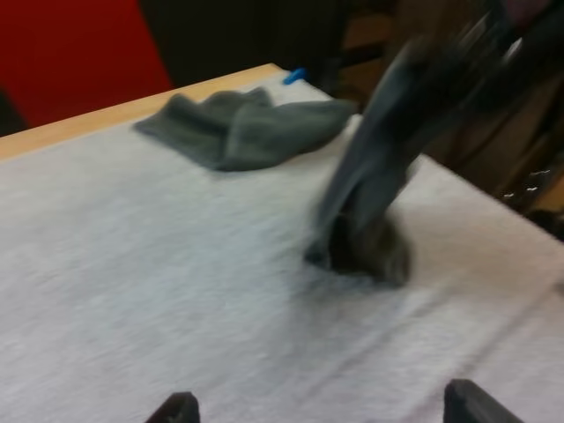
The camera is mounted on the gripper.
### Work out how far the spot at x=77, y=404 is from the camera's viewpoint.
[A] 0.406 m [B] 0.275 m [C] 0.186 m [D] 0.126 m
A

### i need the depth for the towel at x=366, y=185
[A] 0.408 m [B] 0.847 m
A

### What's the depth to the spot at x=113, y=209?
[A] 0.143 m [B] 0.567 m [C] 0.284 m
B

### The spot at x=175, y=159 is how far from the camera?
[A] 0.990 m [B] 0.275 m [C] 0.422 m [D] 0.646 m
D

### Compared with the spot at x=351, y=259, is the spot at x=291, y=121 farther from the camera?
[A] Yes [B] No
A

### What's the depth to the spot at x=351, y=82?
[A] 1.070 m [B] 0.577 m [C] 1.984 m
C

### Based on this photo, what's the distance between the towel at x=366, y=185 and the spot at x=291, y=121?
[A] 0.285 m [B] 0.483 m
A

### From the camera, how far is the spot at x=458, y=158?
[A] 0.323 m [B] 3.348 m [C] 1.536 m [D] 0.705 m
C

